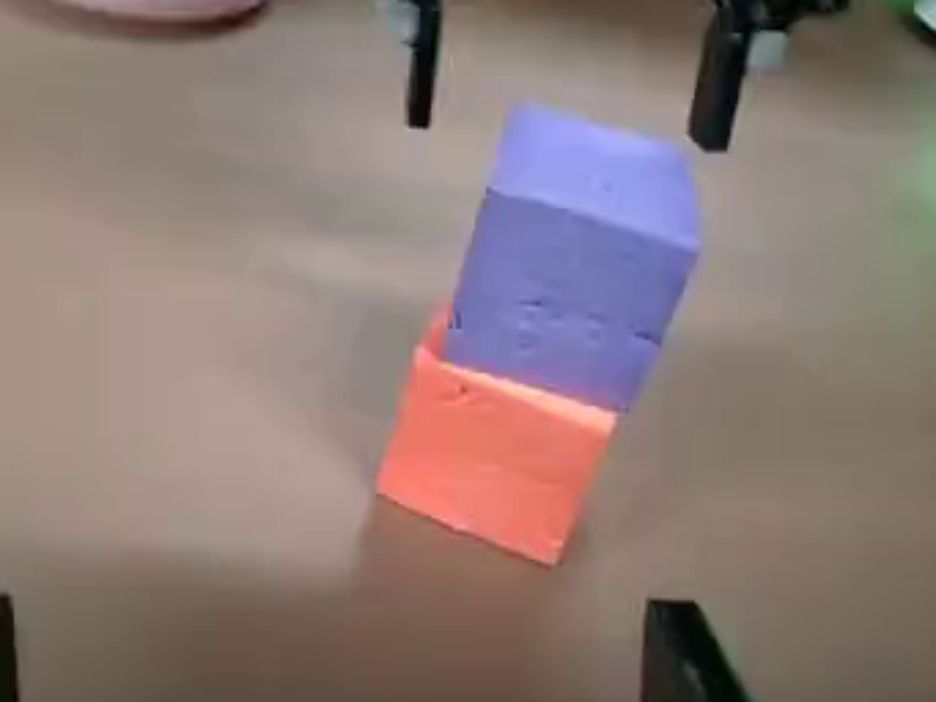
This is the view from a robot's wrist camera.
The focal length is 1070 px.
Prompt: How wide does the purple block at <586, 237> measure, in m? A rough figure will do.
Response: 0.06 metres

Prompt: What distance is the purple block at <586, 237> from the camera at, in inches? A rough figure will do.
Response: 11 inches

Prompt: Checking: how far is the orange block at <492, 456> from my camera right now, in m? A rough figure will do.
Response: 0.33 metres

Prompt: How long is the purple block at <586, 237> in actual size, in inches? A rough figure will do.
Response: 3 inches

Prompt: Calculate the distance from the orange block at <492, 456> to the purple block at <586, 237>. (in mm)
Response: 79 millimetres

